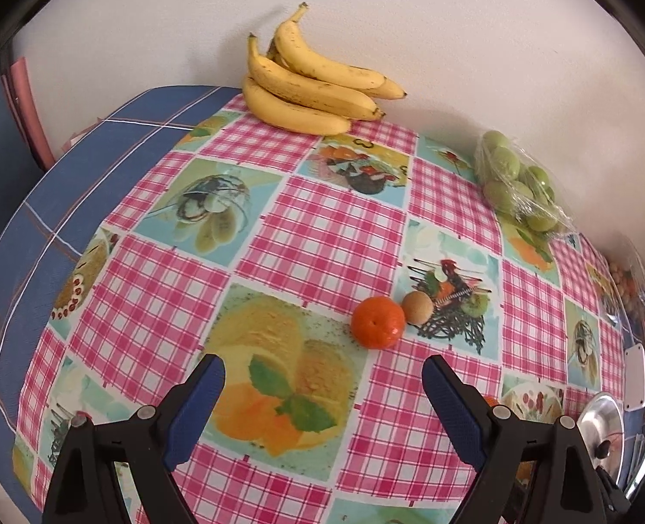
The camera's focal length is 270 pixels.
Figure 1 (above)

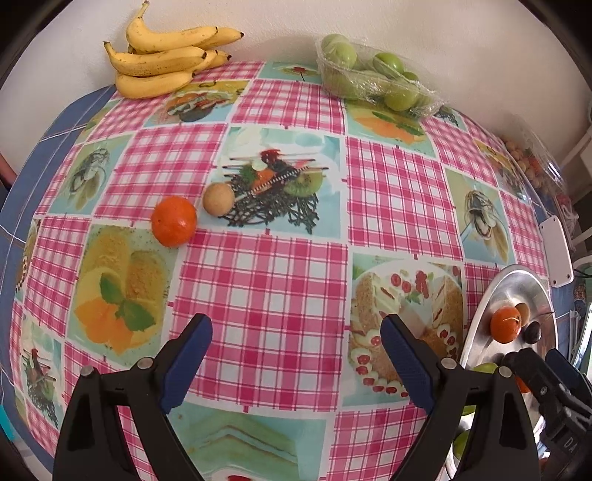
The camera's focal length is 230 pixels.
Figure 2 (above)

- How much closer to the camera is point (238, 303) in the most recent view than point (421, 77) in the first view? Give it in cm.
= 14.8
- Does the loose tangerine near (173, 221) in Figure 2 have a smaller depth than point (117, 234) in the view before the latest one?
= yes
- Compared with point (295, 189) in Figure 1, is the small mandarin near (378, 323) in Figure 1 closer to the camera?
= yes
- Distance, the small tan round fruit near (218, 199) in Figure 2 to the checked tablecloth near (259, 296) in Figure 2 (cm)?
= 7.6
